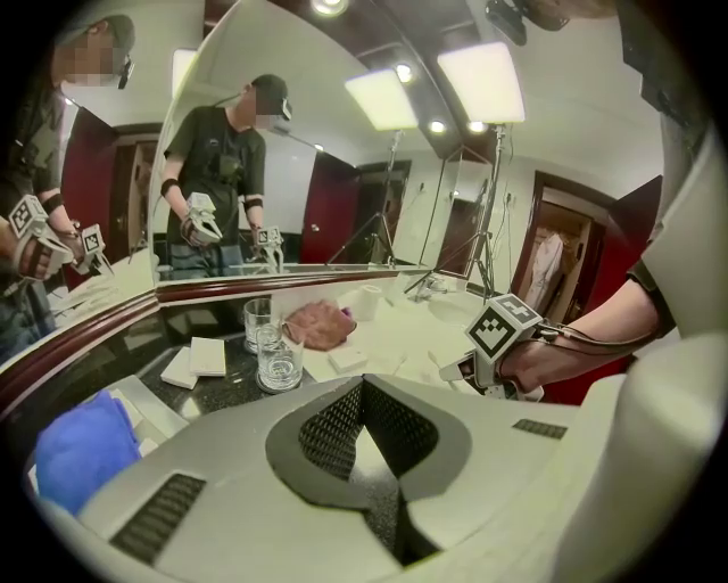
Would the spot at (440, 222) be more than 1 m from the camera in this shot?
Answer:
yep
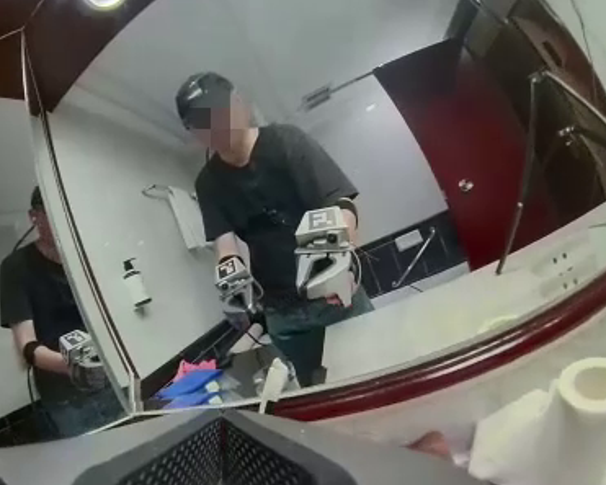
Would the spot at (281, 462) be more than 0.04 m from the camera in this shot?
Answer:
yep
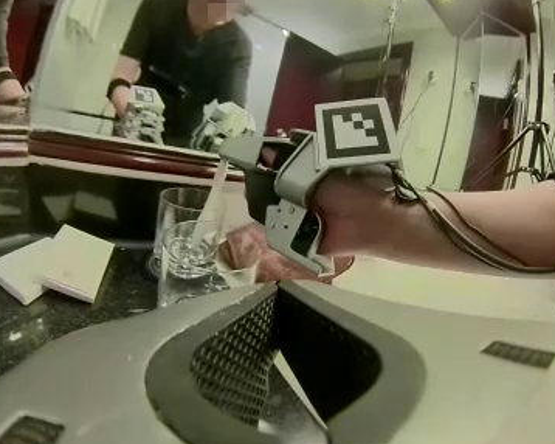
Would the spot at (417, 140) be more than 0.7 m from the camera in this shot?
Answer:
yep
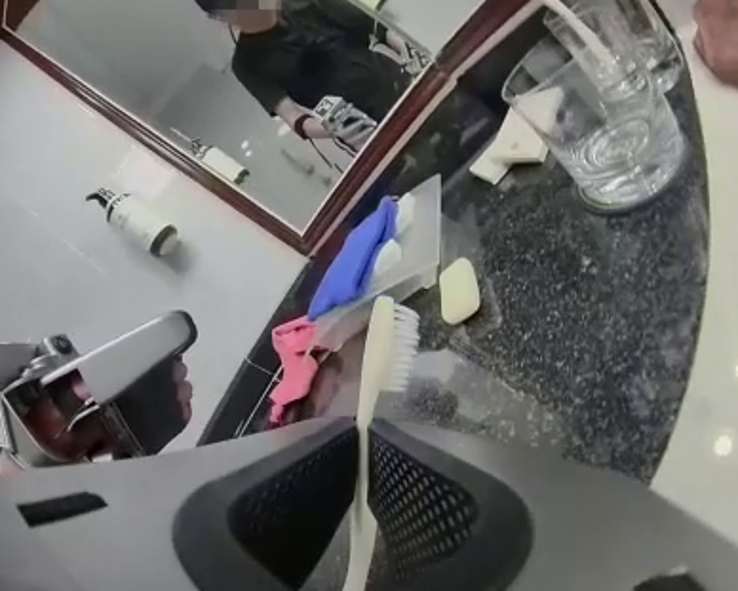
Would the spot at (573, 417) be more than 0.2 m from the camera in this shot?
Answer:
nope
